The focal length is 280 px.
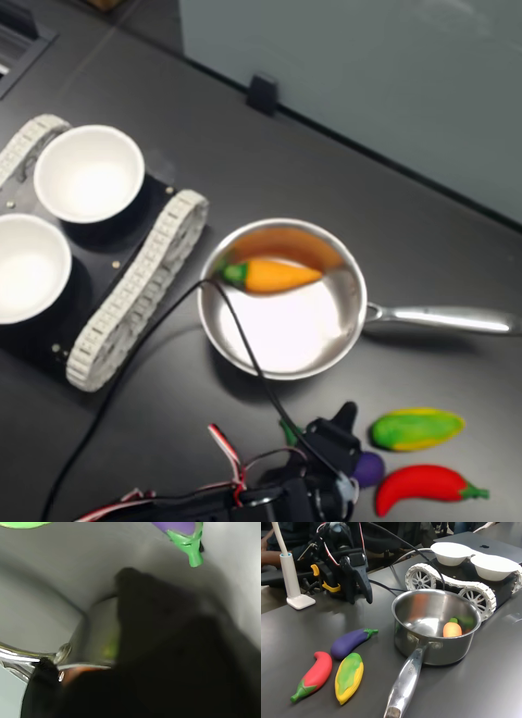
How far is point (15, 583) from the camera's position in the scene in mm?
333

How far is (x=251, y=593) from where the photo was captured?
245 millimetres

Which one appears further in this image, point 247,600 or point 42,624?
point 42,624

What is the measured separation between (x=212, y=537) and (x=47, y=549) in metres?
0.165

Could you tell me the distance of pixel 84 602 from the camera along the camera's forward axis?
0.323 meters

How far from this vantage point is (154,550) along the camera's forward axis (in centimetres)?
24.3

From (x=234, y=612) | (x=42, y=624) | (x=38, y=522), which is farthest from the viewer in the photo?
(x=42, y=624)

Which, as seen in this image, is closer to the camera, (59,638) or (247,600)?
(247,600)

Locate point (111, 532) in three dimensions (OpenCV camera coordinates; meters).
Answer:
(-0.018, -0.077, 0.241)

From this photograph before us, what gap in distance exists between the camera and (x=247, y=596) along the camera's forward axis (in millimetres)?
249

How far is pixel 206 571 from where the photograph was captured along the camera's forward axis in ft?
0.797

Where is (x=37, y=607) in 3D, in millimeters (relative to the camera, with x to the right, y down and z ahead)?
(-124, -16, 358)

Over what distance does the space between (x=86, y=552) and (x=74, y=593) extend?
64mm

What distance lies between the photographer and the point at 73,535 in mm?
255

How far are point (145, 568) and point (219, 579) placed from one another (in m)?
0.070

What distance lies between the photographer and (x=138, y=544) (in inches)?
9.56

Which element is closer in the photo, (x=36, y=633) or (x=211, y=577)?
(x=211, y=577)

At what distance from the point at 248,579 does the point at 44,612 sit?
0.254 metres

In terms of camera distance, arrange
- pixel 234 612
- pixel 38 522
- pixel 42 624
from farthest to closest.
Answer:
pixel 42 624 → pixel 234 612 → pixel 38 522

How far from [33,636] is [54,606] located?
100 millimetres

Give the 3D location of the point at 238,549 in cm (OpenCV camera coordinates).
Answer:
(8.9, -5.9, 21.5)

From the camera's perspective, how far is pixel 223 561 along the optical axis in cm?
22.9

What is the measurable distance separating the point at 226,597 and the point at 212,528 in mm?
75
